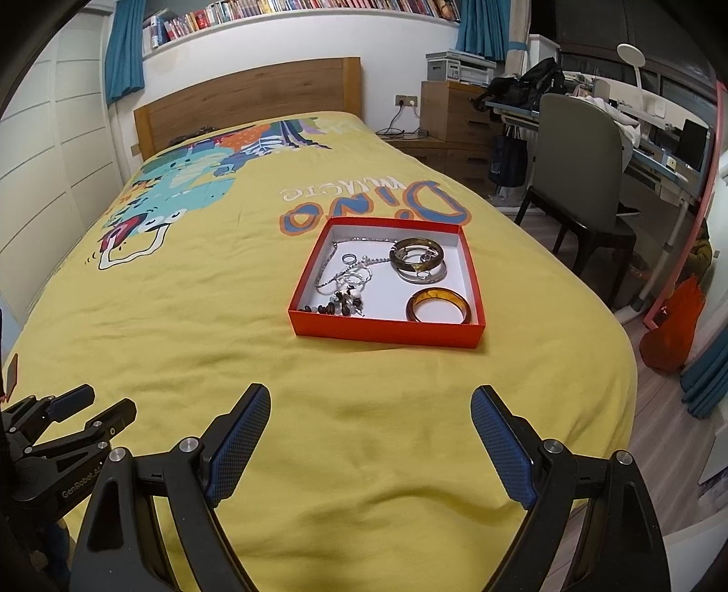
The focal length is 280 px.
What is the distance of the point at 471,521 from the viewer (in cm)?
15.7

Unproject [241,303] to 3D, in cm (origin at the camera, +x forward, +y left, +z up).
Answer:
(33.1, 16.3, 0.9)

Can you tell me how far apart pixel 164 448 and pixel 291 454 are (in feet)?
0.452

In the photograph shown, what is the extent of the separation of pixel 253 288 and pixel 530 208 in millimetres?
1950

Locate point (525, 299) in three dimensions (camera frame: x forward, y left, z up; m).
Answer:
(0.330, -0.205, 0.015)

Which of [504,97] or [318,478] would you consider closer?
[318,478]

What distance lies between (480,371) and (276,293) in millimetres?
258

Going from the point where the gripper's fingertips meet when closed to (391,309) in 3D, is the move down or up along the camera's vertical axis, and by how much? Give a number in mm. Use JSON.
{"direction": "up", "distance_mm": 38}

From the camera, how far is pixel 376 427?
0.219m

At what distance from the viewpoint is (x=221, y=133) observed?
116.7 cm

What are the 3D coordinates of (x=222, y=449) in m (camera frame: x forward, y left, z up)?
(0.067, 0.044, -0.041)

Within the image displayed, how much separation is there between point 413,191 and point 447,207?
96mm

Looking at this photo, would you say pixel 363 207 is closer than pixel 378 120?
Yes

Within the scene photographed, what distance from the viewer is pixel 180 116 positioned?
116.8 cm

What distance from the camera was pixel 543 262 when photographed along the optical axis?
39.3cm

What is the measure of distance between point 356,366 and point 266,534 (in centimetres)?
17.3

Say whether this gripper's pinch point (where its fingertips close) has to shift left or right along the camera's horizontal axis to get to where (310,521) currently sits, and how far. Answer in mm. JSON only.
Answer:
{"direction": "left", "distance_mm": 39}

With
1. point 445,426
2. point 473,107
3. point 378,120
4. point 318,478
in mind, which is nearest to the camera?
point 318,478

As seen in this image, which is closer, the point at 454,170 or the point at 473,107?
the point at 473,107

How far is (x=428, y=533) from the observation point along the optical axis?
141 mm

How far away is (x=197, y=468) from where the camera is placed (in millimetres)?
60

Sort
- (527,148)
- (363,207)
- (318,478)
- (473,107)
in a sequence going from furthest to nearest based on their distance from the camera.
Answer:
(527,148) > (473,107) > (363,207) > (318,478)

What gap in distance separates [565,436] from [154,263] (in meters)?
0.670

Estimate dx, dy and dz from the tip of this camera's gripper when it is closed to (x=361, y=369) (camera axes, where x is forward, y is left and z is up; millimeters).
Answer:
(135, 9, -19)

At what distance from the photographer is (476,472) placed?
0.618ft

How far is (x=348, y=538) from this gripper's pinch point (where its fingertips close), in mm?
110

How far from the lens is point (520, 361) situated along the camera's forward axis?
0.867ft
